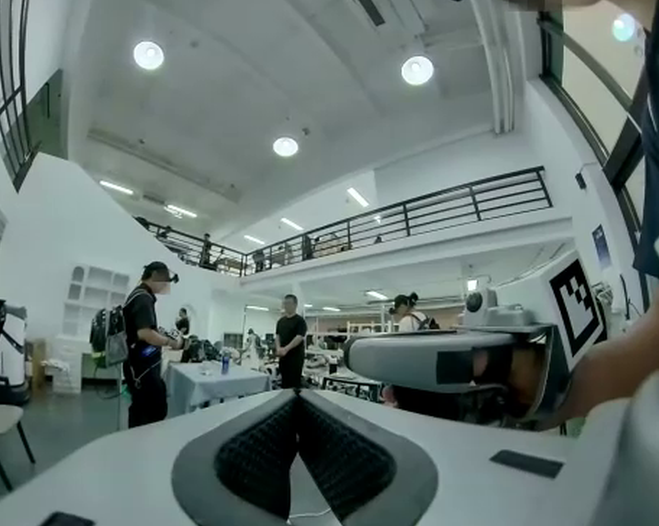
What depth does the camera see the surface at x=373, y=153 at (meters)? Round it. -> Approximately 6.07 m.
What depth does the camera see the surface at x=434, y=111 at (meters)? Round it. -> Approximately 5.09 m.
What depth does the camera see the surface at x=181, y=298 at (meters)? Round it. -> Approximately 4.09 m.
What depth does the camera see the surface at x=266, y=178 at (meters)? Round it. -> Approximately 7.44 m.
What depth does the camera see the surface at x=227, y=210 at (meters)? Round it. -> Approximately 8.84 m.
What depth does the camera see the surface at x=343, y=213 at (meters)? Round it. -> Approximately 8.94 m.
